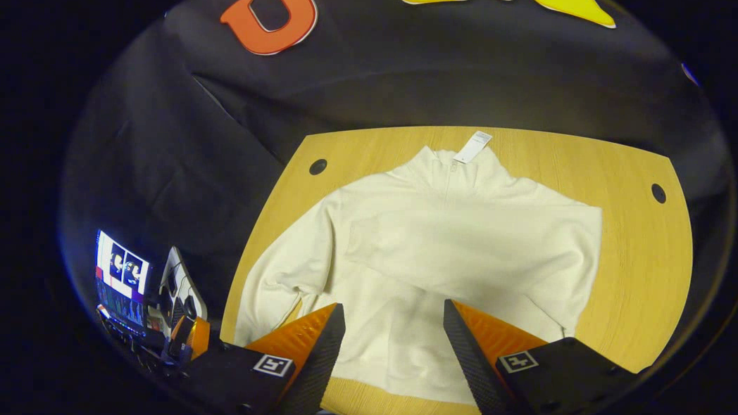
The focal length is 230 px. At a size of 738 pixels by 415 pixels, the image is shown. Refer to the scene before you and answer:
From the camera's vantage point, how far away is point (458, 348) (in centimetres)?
9.7

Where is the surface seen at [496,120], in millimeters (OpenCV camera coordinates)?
(279, -226, 414)

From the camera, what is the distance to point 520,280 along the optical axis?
25.3 centimetres

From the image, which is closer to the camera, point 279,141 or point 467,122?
point 467,122

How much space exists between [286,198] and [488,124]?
53.9 cm

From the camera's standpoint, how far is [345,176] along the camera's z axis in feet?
1.72

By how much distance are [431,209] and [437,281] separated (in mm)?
142

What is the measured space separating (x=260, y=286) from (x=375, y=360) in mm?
322

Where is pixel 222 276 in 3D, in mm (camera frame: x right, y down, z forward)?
(-822, 422, 1004)

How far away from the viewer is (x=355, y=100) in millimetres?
500

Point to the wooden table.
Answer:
(640, 246)

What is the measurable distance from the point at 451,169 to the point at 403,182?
9.8 centimetres

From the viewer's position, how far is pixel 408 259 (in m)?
0.34

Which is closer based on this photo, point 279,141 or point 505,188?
point 505,188

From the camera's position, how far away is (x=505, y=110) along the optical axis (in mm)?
372

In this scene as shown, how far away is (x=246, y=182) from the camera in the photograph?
84.5 centimetres

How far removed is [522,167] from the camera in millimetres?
362

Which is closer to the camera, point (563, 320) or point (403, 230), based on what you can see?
point (563, 320)
